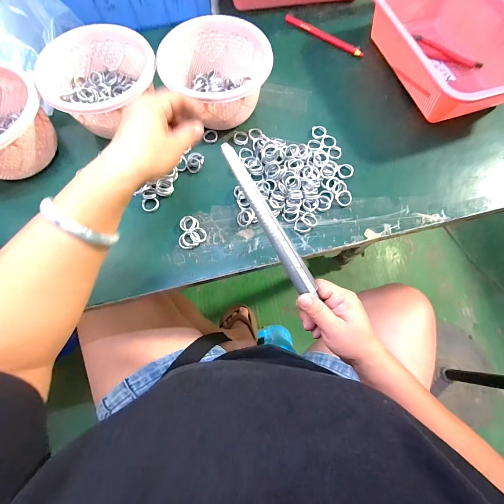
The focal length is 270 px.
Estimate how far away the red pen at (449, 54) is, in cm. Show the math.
Edge pixels: (412, 36), (481, 67)
Physical size across the line of sight ≈ 12.7 cm
Apparent size = √((481 - 412)² + (67 - 36)²) = 76 px
Distance from the camera = focal length × physical size / apparent size = 270 × 12.7 / 76 = 45.1 cm
